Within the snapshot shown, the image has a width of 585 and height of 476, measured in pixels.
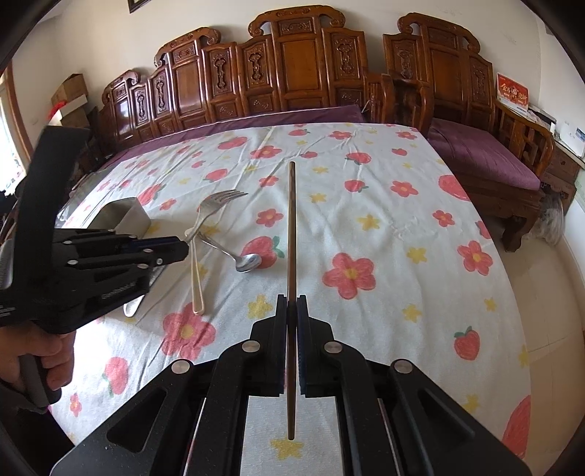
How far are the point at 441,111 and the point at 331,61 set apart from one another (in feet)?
2.101

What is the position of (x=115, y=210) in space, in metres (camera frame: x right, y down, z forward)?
(-0.345, -0.072, 0.340)

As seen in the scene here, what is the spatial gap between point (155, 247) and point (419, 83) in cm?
78.5

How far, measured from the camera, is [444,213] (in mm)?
267

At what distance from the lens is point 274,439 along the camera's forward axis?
131mm

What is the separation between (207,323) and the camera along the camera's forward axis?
210 millimetres

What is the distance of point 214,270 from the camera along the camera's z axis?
255mm

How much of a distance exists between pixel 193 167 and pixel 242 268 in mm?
342

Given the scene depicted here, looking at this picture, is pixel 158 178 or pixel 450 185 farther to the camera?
pixel 158 178

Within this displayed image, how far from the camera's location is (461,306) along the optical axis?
0.583 feet

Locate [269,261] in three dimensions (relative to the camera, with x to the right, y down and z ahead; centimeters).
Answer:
(-2.4, 1.6, 25.3)

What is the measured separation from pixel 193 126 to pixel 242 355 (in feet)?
4.932

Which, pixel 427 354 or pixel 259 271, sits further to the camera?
pixel 259 271

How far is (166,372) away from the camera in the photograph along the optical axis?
0.059 m

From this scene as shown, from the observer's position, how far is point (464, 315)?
171mm

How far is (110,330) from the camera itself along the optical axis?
0.208 m
